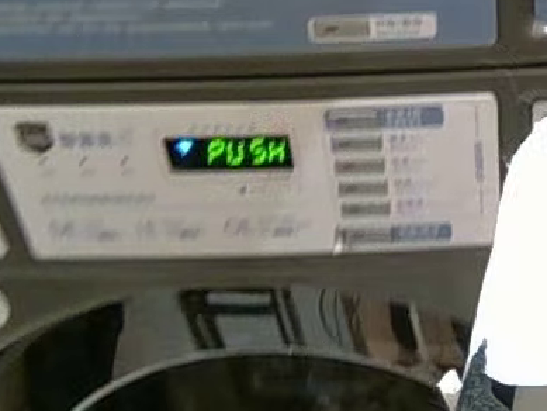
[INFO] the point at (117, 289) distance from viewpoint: 61.2 cm
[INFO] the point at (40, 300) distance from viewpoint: 63.0 cm
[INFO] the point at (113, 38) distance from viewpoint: 49.9 cm
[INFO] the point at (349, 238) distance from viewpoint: 55.3 cm
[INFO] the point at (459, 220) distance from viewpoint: 53.4 cm
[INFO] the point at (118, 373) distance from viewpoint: 67.7 cm
